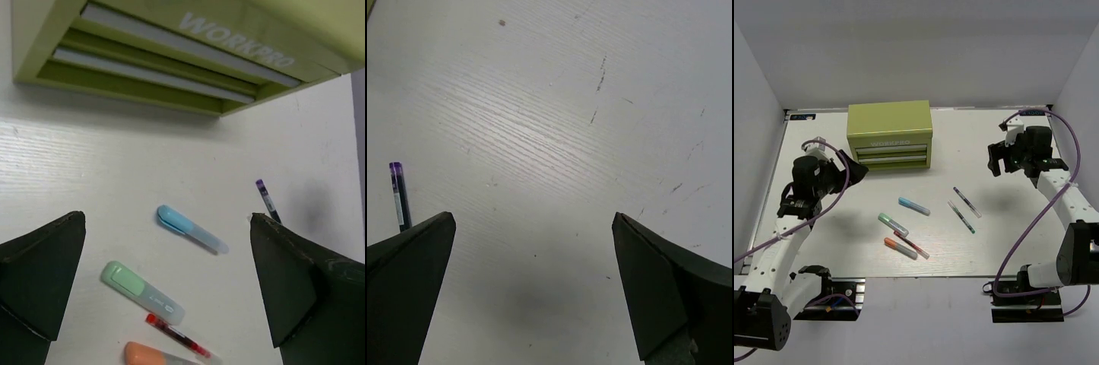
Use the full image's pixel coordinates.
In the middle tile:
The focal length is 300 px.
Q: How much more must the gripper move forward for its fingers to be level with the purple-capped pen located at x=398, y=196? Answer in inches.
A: 3.4 inches
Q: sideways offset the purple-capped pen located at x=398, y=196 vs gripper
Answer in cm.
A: 13.2 centimeters left
